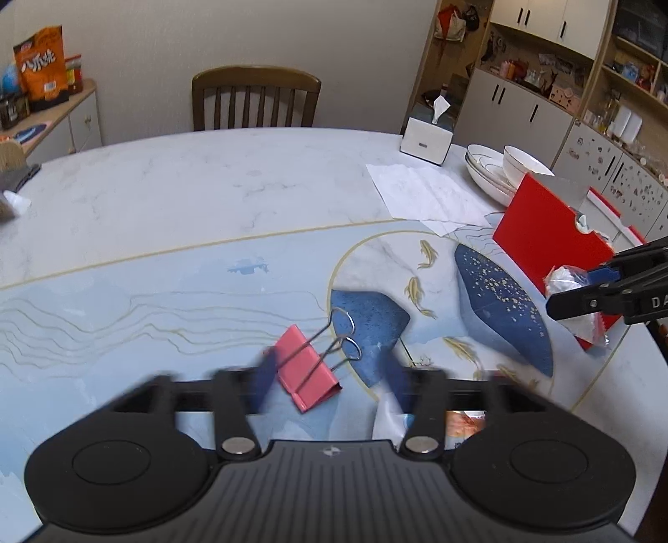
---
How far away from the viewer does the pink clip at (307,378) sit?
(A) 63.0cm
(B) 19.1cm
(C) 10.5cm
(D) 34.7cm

(B)

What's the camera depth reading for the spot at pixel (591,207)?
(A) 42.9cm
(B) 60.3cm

(A)

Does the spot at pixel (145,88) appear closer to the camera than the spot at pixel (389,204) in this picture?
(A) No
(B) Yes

(A)

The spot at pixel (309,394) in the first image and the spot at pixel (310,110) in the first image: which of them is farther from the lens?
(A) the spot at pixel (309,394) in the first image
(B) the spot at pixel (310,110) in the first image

(B)

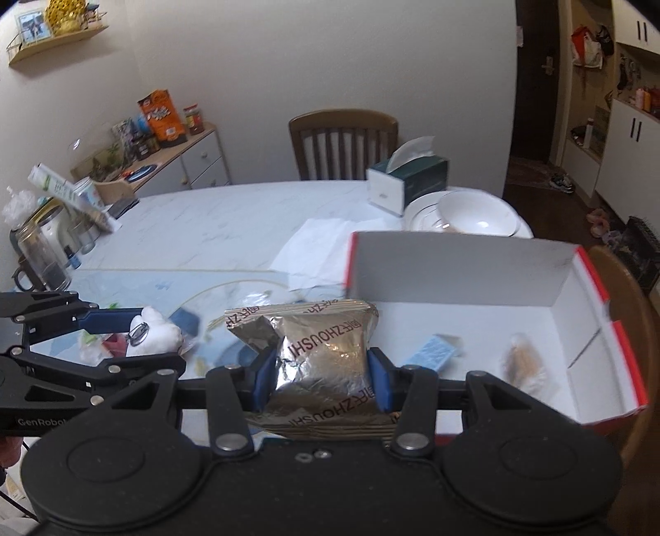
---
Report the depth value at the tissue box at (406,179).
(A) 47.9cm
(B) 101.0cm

(A)

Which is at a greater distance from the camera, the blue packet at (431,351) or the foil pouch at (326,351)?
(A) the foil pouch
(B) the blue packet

(B)

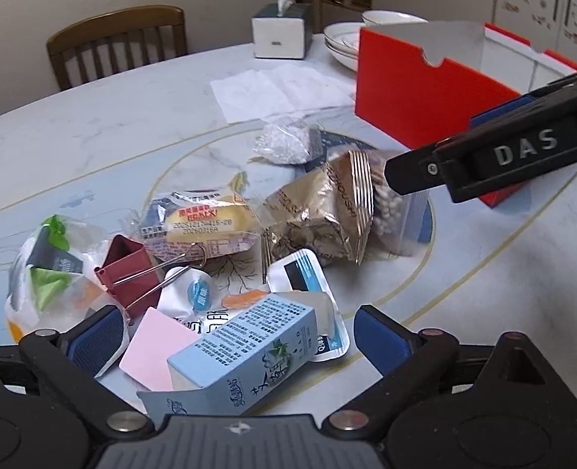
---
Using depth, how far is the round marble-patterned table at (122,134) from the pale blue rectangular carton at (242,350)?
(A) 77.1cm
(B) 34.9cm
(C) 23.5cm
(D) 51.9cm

(B)

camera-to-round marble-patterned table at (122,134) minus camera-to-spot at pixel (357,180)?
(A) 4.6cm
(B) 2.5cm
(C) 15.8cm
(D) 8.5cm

(C)

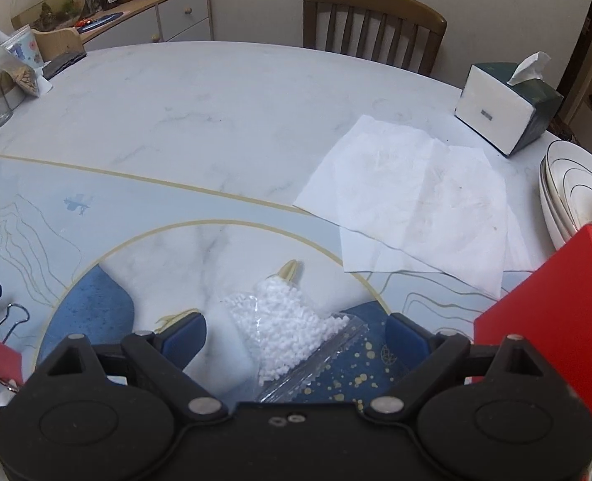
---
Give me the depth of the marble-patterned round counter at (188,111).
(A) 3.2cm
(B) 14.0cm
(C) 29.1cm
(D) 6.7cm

(C)

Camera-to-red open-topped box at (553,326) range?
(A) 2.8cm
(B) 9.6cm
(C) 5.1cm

(B)

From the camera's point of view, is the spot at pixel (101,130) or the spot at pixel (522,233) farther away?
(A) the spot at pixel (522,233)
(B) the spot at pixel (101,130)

(B)

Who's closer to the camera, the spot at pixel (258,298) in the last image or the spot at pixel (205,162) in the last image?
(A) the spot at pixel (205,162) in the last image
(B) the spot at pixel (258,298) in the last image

(B)

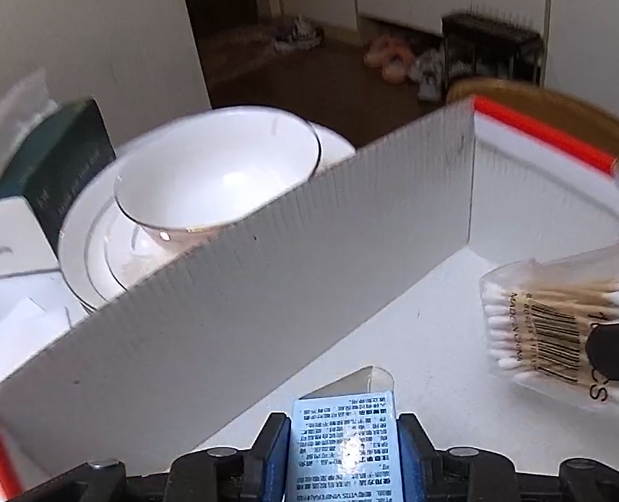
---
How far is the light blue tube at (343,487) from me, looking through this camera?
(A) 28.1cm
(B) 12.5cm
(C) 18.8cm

(B)

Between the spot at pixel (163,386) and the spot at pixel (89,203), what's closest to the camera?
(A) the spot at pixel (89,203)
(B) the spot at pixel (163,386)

(B)

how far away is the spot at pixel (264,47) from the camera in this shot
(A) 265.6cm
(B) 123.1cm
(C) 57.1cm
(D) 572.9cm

(A)

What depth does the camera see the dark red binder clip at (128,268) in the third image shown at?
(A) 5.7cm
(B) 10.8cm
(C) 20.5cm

(C)

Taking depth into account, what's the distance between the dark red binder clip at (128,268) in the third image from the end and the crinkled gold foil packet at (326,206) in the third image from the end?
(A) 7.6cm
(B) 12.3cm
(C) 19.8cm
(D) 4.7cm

(B)

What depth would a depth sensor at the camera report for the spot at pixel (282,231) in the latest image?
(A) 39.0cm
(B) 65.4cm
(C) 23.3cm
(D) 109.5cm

(C)

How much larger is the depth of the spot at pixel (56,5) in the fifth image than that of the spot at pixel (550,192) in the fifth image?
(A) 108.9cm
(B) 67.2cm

(B)

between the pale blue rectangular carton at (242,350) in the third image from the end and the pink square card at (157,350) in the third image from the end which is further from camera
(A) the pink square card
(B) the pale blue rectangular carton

(A)

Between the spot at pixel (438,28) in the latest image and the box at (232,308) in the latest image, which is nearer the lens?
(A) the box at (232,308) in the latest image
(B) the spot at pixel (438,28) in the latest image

(A)

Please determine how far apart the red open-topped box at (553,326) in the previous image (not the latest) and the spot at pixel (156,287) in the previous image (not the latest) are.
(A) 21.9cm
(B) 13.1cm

(A)

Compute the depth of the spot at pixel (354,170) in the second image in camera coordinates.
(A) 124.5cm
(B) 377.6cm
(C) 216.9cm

(A)

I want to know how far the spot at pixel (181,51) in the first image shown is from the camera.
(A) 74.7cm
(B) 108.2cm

(A)

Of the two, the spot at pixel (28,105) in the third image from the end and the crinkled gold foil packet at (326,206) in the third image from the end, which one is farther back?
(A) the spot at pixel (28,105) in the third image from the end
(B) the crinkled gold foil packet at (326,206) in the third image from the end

(A)

